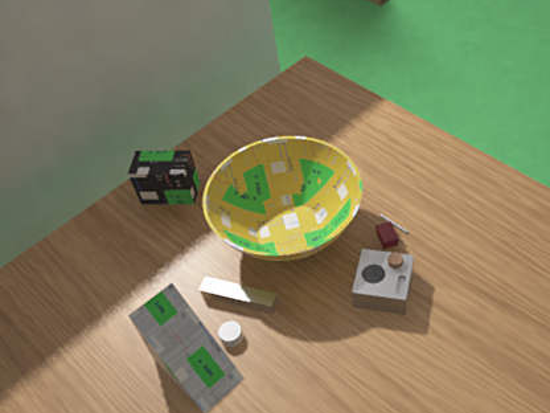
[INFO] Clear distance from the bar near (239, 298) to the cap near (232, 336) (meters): 0.037 m
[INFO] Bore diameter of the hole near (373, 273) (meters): 0.036 m
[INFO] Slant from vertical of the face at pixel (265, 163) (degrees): 33 deg
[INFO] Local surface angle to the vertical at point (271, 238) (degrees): 90 deg
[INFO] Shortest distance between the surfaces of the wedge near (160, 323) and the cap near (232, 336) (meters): 0.014 m
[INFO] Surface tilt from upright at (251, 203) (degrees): 41 deg
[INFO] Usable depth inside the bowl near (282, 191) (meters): 0.094 m
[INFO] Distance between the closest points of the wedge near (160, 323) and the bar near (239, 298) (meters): 0.056 m
